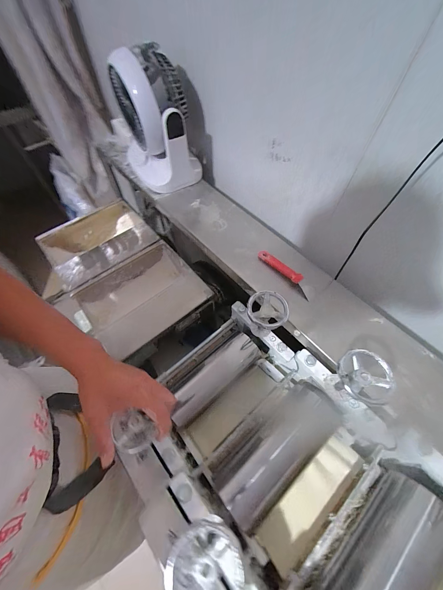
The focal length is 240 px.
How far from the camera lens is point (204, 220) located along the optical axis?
62.0 cm

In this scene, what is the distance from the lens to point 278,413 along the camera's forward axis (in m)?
0.442

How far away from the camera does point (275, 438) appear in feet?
1.323

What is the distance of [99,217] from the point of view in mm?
811

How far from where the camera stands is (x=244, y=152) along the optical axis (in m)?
1.046

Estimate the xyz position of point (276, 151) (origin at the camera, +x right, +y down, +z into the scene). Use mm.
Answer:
(130, -341, 558)

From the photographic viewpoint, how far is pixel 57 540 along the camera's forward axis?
344 mm

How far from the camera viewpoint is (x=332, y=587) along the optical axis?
299 millimetres

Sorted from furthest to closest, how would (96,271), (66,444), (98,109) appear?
(98,109) > (96,271) > (66,444)

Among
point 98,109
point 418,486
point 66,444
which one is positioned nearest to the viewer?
point 418,486

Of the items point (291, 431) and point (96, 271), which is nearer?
point (291, 431)

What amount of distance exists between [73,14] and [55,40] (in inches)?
3.78

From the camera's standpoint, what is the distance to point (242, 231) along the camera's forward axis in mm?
594

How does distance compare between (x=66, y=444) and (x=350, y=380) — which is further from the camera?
(x=66, y=444)

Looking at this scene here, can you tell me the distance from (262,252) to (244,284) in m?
0.089

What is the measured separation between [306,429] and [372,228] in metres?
0.390

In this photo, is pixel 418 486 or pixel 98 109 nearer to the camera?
pixel 418 486

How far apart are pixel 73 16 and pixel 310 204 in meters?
0.928

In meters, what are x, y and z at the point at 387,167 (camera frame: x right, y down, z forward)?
(0.287, -0.221, 0.406)

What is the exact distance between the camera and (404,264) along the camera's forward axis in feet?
1.564

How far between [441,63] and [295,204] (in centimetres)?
32.8

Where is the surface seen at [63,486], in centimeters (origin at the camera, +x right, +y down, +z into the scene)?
(-23.4, 28.4, 35.1)

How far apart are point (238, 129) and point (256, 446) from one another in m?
0.993
